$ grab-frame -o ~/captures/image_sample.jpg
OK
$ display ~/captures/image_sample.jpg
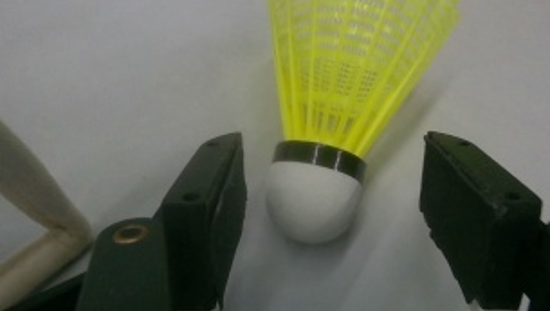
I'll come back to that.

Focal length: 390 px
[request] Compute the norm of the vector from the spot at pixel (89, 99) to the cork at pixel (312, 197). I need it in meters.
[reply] Approximately 0.089 m.
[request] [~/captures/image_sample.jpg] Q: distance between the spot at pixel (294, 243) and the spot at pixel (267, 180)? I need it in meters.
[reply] It comes to 0.025 m.
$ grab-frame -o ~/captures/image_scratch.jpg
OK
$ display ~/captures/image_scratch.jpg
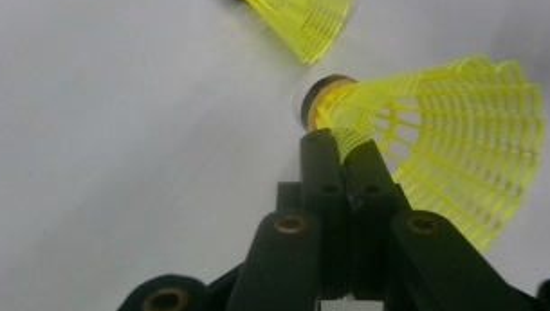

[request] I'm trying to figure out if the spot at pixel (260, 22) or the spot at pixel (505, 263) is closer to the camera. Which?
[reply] The spot at pixel (505, 263) is nearer.
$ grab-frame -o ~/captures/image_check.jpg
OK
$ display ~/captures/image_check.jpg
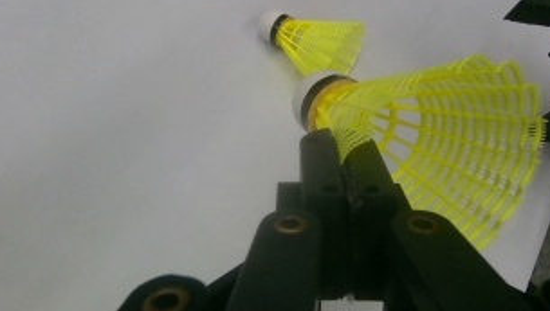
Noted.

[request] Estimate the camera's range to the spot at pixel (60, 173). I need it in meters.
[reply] Approximately 0.247 m.
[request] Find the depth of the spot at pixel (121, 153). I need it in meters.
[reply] Approximately 0.262 m.
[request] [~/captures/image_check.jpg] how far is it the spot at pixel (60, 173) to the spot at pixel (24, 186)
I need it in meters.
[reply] My estimate is 0.020 m.
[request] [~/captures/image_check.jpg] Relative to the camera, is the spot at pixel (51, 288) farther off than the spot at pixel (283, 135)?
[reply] No.
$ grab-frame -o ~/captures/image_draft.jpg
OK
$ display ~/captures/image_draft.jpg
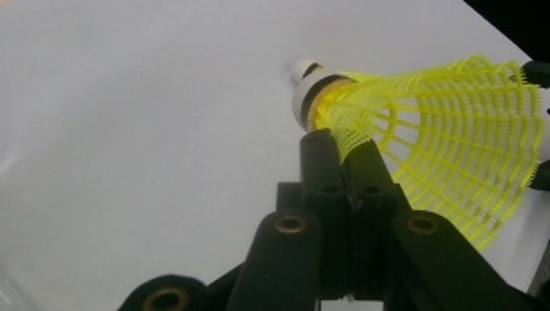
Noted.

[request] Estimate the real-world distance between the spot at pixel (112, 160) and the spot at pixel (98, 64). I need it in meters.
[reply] Straight line: 0.090 m.
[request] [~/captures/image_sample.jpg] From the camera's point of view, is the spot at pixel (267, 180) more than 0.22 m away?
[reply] No.
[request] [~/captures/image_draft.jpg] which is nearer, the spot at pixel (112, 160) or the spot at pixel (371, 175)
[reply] It's the spot at pixel (371, 175).
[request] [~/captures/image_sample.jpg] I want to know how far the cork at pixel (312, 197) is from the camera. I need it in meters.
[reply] The camera is 0.100 m from the cork at pixel (312, 197).
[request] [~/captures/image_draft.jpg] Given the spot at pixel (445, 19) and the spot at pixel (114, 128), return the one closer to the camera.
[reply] The nearer one is the spot at pixel (114, 128).
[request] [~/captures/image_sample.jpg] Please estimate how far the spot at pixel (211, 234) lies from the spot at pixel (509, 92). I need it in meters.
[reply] About 0.146 m, straight-line.
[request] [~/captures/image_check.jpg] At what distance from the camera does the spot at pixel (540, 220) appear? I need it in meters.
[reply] Maybe 0.321 m.
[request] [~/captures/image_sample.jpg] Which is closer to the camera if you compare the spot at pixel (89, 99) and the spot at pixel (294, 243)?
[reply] The spot at pixel (294, 243) is closer.
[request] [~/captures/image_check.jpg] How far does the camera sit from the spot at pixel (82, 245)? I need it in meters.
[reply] The spot at pixel (82, 245) sits about 0.236 m away.
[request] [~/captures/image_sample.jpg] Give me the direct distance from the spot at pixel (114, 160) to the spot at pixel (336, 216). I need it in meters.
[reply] 0.072 m or so.
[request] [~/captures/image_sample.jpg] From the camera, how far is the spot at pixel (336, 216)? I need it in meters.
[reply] Depth: 0.103 m.
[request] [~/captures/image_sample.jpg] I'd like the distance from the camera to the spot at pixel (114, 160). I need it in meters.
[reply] Depth: 0.127 m.
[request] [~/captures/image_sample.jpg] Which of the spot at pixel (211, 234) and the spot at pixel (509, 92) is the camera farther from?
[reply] The spot at pixel (509, 92) is further.
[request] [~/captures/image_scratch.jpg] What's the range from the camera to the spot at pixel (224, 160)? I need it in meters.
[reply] It's 0.185 m away.
